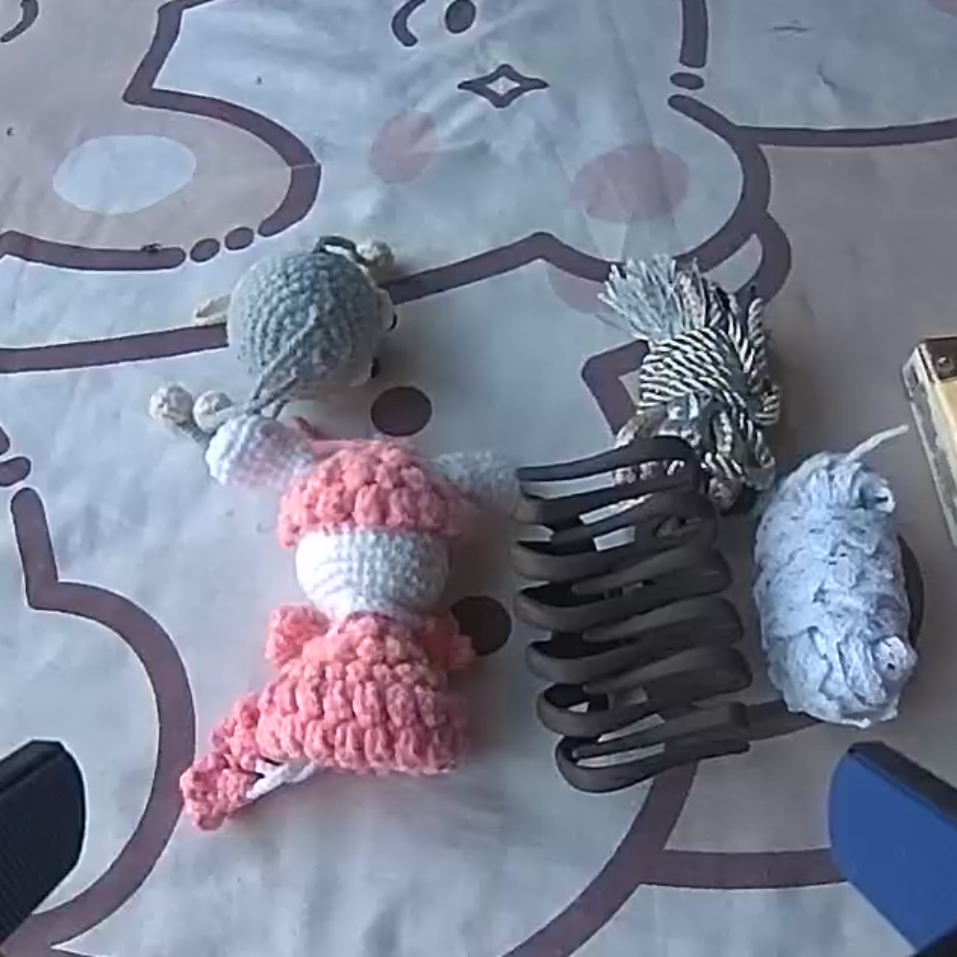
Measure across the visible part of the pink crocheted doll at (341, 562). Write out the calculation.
Real size ≈ 10.4 cm
Endpoints: (298, 780), (365, 441)
Size in the image = √((365 - 298)² + (780 - 441)²) = 346 px
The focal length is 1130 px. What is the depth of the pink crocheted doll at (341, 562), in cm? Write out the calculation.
Distance = focal length · real size / size in the image = 1130 · 10.4 / 346 = 34.0 cm
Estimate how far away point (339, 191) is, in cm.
44.7
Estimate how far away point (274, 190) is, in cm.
45.0
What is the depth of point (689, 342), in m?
0.38
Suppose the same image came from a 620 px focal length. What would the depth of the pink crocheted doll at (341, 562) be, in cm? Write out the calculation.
Distance = focal length · real size / size in the image = 620 · 10.4 / 346 = 18.6 cm
